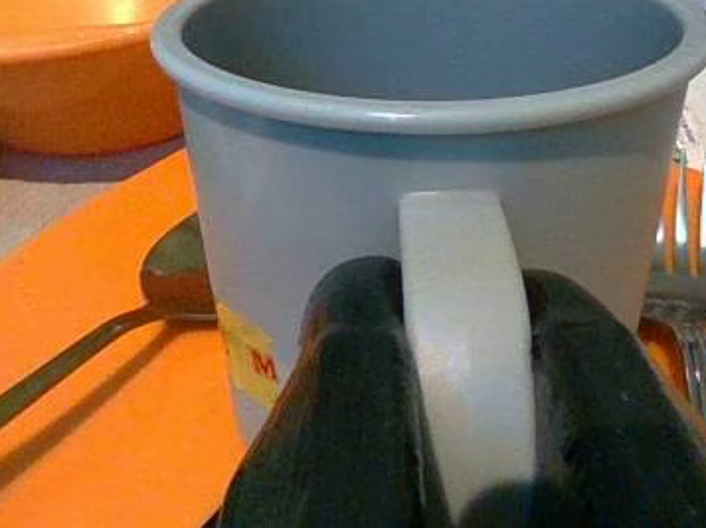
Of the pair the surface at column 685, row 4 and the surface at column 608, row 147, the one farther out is the surface at column 685, row 4.
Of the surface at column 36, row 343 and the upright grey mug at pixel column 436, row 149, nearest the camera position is the upright grey mug at pixel column 436, row 149.
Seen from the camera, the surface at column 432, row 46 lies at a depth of 165 millimeters.
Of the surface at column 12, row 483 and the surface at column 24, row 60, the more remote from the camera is the surface at column 24, row 60.
